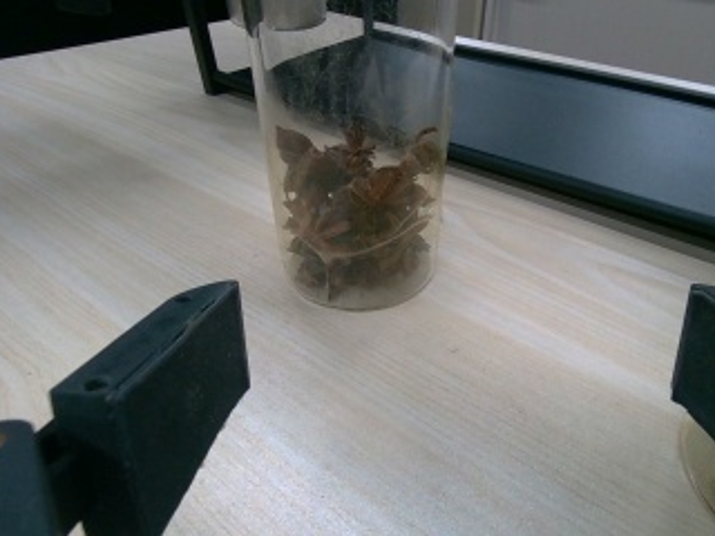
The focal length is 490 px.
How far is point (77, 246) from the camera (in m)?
0.212
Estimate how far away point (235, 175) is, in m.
0.269
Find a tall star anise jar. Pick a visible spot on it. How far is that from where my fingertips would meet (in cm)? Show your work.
Where the fingertips would meet: at (451, 305), depth: about 11.2 cm
Tall star anise jar: at (351, 59), depth: about 13.6 cm
Ahead = object depth - fingertip depth = 13.6 - 11.2 = 2.4 cm
Right of the fingertips: about -2.6 cm
Down from the fingertips: about -6.8 cm
Total distance = sqrt(ahead^2 + right^2 + down^2) = sqrt(2.4^2 + (-2.6)^2 + (-6.8)^2) = 7.7 cm
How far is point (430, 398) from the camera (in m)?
0.156
